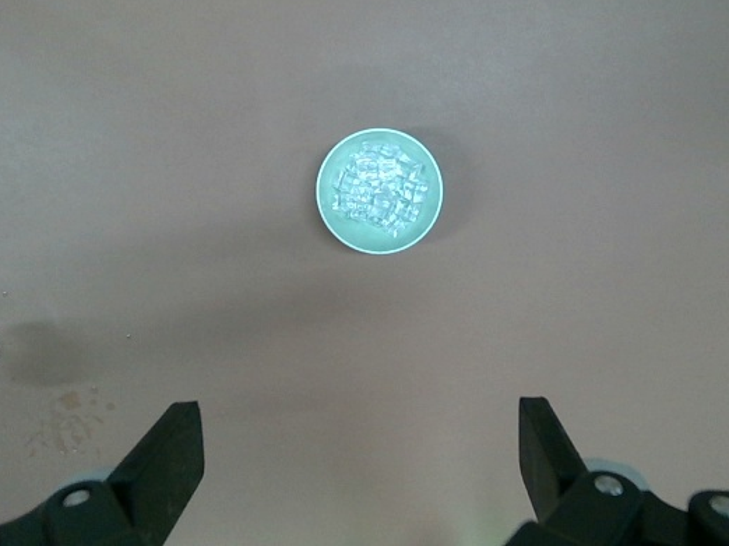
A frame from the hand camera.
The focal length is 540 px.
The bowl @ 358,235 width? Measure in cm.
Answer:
Around 13.5 centimetres across.
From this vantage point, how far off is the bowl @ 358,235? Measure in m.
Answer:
Somewhere near 0.598 metres.
